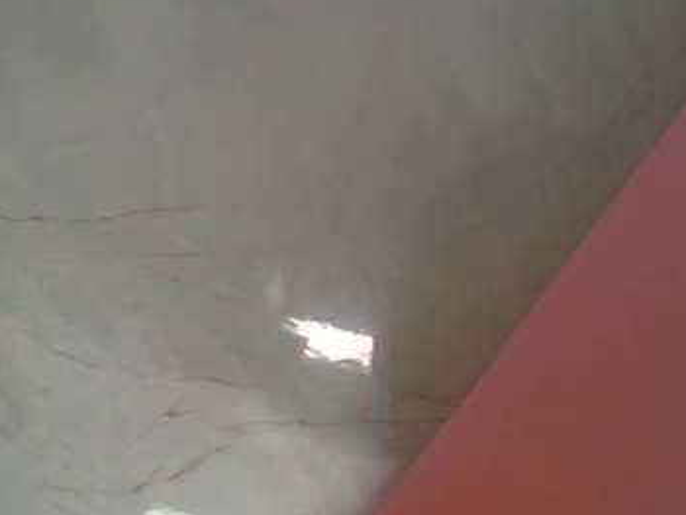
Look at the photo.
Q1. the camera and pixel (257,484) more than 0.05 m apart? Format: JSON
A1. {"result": true}

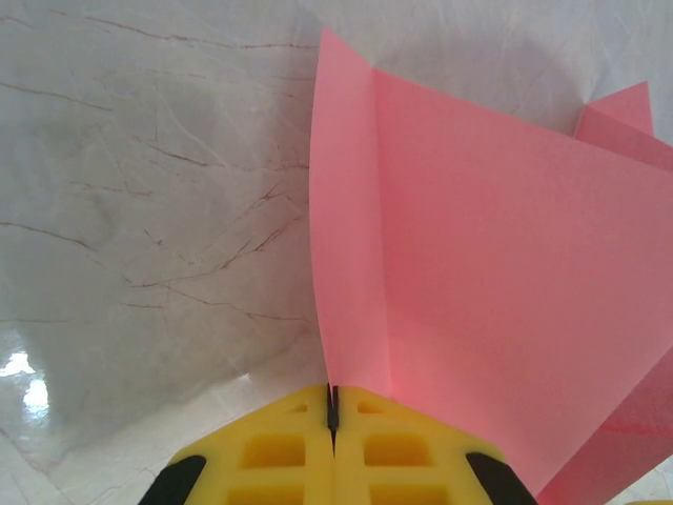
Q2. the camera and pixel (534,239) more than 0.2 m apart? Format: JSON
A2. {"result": false}

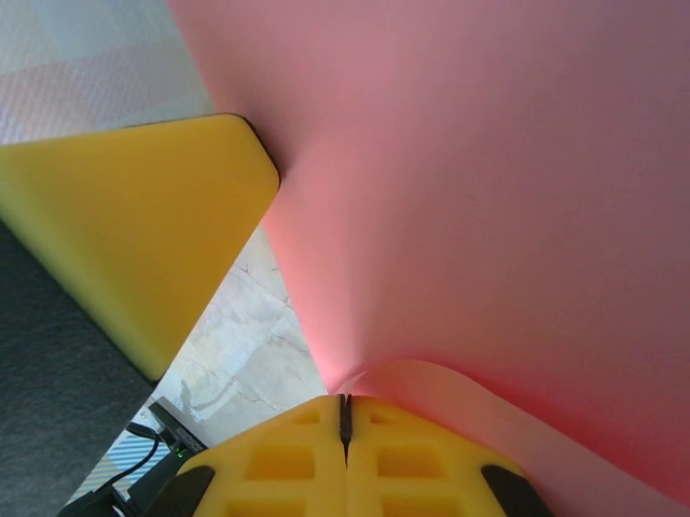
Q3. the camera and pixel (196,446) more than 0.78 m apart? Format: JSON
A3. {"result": false}

